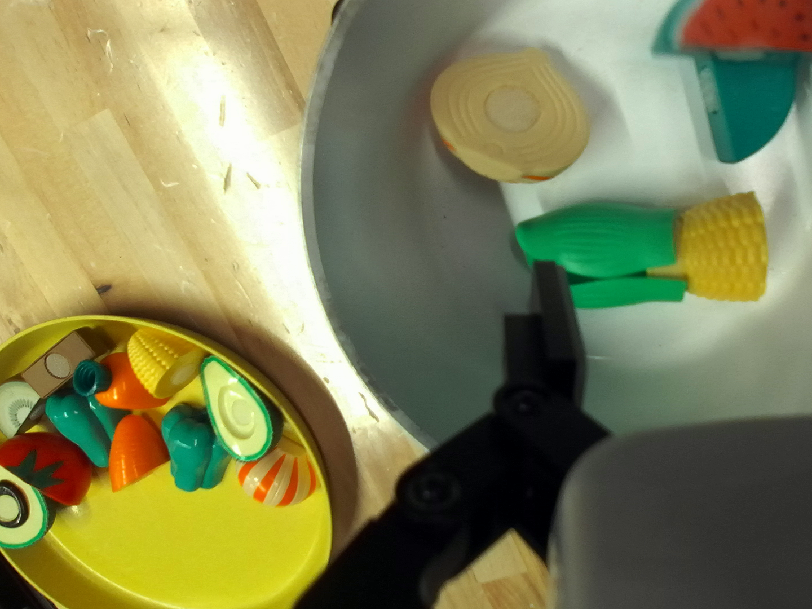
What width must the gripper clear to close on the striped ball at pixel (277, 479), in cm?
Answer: 4.2 cm
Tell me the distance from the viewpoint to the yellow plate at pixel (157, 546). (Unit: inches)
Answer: 16.6 in
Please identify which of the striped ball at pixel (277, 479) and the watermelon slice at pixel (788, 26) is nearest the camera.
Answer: the watermelon slice
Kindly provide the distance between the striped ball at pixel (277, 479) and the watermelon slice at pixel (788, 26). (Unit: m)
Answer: 0.342 m
